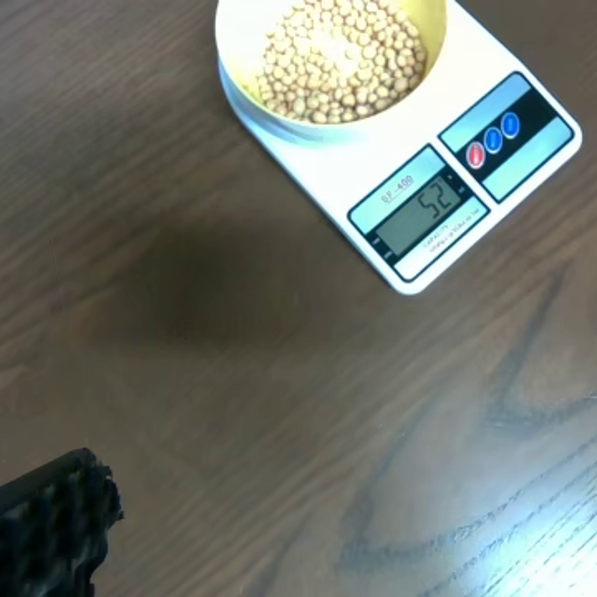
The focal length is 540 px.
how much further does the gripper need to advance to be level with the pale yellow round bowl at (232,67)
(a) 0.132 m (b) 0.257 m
(b)
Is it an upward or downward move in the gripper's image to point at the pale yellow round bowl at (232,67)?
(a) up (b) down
(a)
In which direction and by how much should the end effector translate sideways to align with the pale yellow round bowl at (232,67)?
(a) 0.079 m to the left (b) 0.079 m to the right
(a)
